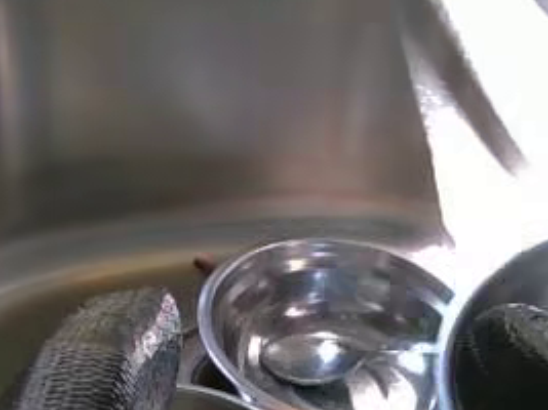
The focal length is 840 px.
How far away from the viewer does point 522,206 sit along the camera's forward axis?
52.2cm

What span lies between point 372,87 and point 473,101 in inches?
2.62

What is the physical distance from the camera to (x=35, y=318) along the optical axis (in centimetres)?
46.3

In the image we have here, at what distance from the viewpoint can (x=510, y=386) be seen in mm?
87

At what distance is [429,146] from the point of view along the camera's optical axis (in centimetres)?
56.0

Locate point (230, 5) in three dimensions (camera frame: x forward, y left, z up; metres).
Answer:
(0.517, 0.026, 0.122)

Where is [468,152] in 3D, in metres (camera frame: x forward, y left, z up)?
(0.543, -0.127, 0.034)

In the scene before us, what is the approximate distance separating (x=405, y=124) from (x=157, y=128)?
165 mm

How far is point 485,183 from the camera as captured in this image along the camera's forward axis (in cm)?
53.8

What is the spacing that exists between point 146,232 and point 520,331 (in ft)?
1.492

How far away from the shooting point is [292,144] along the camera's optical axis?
0.562 m

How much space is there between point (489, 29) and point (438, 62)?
39mm

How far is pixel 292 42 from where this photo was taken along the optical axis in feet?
1.761

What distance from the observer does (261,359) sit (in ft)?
1.452

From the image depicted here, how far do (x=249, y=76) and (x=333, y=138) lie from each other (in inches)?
2.88

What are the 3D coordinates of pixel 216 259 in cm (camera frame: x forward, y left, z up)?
(53.8, 3.7, -3.5)

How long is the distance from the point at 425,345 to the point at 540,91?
0.551ft

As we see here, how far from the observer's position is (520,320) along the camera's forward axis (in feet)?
0.302
